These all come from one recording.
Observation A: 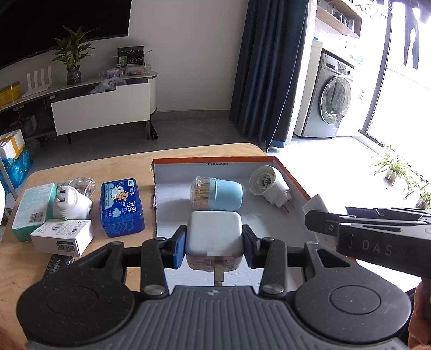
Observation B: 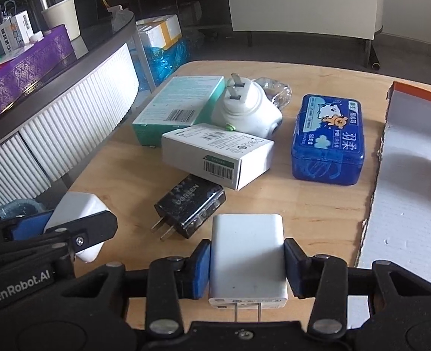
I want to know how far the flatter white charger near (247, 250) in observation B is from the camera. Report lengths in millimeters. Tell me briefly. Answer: Approximately 123 mm.
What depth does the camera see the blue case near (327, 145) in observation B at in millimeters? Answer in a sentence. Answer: The depth is 200 mm.
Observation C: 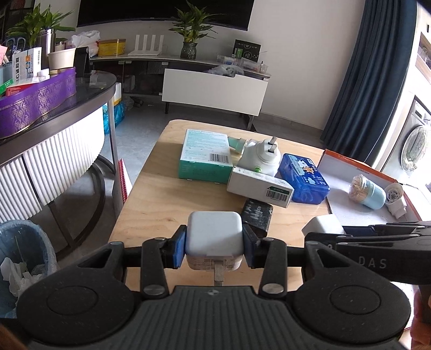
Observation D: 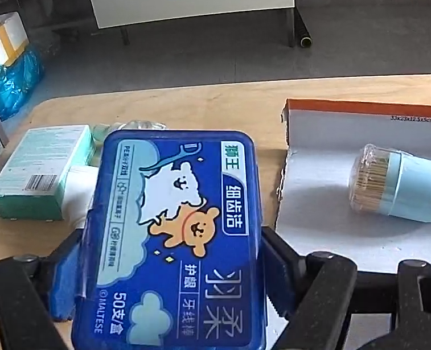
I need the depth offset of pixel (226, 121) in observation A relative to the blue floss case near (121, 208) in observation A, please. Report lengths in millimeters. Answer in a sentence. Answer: Pixel (226, 121) in observation A sits 1461 mm further back.
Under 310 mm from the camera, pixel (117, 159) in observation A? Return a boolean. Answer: false
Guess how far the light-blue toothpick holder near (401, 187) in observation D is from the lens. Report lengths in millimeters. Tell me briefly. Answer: Close to 270 mm.
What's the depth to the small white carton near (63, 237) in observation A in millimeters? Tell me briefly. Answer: Depth: 177 mm.
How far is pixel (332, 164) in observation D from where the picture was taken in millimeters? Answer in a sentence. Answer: It's roughly 349 mm from the lens.
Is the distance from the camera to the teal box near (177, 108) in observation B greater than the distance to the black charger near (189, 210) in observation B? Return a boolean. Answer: true
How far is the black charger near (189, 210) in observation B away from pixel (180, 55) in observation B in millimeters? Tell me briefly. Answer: Somewhere around 1227 mm.
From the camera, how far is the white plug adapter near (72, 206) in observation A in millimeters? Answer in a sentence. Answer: I'd say 214 mm.
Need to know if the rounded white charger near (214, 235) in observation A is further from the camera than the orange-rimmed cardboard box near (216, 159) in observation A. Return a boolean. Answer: false
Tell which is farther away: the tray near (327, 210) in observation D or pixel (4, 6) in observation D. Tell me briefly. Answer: Pixel (4, 6) in observation D, by depth.
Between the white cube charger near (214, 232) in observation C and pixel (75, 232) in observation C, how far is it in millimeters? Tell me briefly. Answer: Roughly 624 mm in a straight line.
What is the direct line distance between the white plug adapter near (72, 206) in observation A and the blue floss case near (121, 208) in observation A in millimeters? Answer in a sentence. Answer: It's about 70 mm.
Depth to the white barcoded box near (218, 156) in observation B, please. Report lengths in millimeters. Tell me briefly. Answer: 195 mm from the camera.
